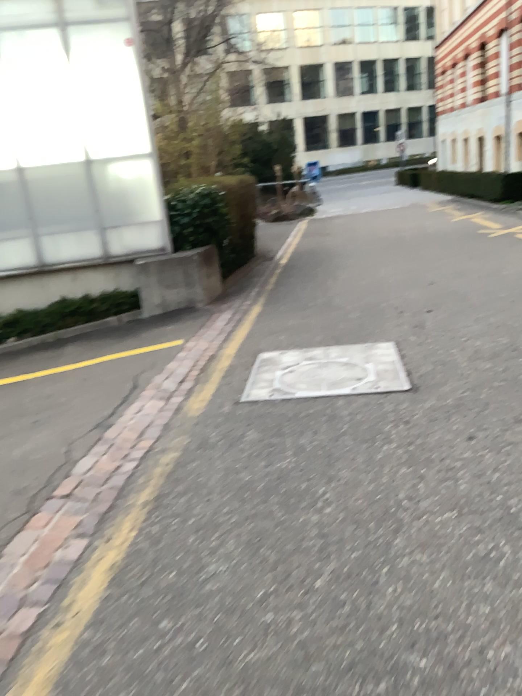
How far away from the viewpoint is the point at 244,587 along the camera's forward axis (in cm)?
209

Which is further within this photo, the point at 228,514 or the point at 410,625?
the point at 228,514

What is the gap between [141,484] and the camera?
2.93 m

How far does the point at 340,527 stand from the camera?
2.36 m

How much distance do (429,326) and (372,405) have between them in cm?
161

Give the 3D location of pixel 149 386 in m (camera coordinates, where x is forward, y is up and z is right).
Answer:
(4.32, -0.34, -0.82)

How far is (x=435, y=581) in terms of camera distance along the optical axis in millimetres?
1985

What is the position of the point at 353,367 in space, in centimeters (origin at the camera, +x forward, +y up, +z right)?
(417, -19, 67)

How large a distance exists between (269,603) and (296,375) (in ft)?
7.41

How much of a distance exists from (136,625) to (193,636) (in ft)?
0.72

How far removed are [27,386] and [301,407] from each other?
2.51m

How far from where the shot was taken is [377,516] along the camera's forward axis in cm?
240

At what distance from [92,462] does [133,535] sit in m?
0.78

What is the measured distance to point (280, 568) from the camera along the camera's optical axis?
2166 mm

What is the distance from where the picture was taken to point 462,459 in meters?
2.76

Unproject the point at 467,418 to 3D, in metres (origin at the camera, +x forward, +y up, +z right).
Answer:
(3.17, -0.43, 1.13)

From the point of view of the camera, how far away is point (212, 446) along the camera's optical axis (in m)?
3.26

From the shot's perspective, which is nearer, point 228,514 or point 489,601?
point 489,601

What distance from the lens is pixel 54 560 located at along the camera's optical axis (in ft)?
7.79

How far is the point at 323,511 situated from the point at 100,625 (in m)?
0.99
